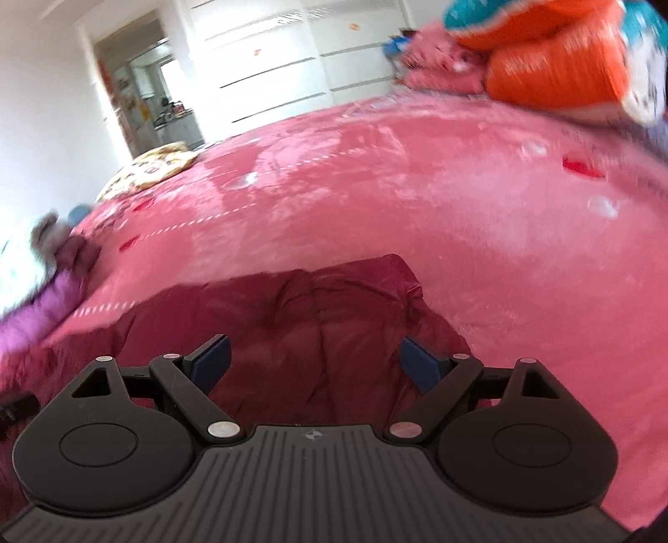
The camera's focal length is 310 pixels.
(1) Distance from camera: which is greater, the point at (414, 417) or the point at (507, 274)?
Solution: The point at (507, 274)
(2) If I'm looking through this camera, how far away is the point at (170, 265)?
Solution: 37.3 centimetres
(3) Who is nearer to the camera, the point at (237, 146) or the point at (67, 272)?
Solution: The point at (67, 272)
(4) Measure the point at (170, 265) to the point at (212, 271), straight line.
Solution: 9.0 centimetres
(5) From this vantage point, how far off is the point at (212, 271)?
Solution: 33.2 centimetres
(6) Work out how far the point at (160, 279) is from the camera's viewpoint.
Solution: 35.0 centimetres
